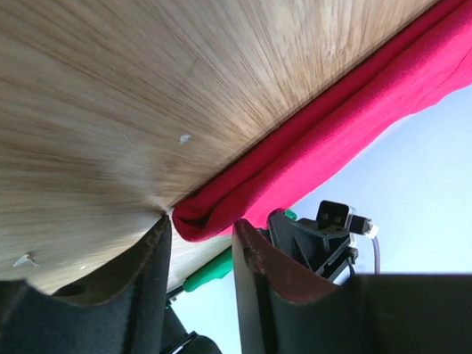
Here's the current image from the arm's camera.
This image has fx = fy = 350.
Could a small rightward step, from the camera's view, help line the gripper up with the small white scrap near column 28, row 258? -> no
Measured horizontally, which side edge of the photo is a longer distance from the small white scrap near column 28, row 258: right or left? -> right
